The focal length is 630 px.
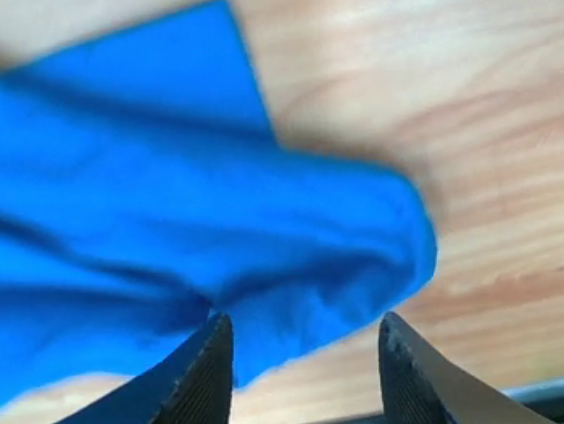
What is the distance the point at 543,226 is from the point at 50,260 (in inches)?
8.37

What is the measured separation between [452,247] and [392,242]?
38mm

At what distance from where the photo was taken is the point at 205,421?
0.10m

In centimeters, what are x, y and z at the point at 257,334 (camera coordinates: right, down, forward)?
(-1.0, 5.2, 26.2)

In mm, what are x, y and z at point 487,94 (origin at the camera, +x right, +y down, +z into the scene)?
(80, -45, 240)

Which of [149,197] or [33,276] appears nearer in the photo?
[149,197]

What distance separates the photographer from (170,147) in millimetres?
236

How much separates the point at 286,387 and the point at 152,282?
10.1 centimetres

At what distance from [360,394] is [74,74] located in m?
0.21

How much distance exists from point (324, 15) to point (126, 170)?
9.3 cm

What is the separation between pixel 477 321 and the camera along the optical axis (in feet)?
0.98

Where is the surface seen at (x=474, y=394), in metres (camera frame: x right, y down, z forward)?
(0.030, 0.028, 0.093)

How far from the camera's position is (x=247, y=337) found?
0.26 metres

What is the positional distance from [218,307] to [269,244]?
3.9cm

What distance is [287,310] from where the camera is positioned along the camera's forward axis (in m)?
0.26

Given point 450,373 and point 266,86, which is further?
point 266,86

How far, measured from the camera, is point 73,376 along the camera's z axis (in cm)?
29.1

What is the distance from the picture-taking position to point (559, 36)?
0.749 feet

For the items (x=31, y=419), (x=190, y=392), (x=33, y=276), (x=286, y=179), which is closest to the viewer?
(x=190, y=392)

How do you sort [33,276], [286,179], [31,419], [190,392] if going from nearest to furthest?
[190,392] → [286,179] → [33,276] → [31,419]

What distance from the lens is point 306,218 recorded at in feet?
0.82

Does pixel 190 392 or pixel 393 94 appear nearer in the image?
pixel 190 392

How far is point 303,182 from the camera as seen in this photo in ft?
0.79
